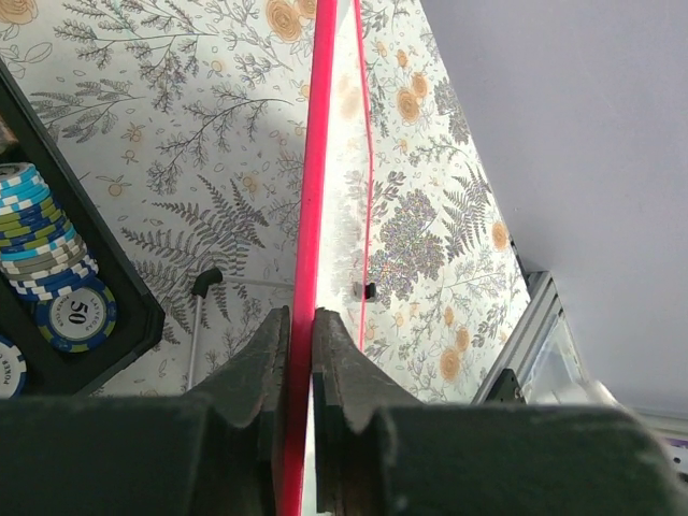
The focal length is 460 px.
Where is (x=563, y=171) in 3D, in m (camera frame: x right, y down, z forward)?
(0.312, -0.123, 0.678)

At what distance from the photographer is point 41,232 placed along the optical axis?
20.5 centimetres

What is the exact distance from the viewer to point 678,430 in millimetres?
767

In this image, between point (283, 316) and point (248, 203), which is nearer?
point (283, 316)

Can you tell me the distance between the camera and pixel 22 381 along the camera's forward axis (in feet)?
0.67

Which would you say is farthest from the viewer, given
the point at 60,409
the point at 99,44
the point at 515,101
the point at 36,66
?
the point at 515,101

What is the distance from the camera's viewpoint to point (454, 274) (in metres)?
0.57

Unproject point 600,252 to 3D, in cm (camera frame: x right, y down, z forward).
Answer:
(38.2, -0.9, 71.5)

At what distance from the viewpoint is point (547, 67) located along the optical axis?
2.020 ft

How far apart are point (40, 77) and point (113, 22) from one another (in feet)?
0.22

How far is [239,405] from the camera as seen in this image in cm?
7.1

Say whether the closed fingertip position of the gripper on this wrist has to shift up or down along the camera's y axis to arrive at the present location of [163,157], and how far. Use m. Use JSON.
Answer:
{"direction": "up", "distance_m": 0.092}

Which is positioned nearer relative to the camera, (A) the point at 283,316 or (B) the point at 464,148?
(A) the point at 283,316

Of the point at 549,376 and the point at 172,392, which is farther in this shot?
the point at 549,376

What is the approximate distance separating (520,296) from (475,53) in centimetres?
35.0

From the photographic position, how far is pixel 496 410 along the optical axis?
0.112ft

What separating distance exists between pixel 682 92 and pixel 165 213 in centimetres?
59.3

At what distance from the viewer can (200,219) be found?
0.34 metres

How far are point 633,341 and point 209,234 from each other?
72.2 cm

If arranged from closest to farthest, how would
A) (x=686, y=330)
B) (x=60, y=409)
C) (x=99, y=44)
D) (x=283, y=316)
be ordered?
(x=60, y=409) < (x=283, y=316) < (x=99, y=44) < (x=686, y=330)

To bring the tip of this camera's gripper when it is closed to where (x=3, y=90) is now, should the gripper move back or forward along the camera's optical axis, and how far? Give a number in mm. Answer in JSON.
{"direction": "forward", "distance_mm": 63}

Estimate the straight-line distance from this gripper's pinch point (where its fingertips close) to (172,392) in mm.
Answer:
203

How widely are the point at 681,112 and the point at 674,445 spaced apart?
0.51 m

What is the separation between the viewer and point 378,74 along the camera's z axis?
1.675ft

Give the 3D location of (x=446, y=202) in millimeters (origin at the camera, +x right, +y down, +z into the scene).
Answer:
(124, -68, 577)

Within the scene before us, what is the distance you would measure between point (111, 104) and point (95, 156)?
0.126 feet

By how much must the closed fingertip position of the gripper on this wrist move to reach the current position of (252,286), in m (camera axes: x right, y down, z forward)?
(-0.061, 0.002, 0.214)
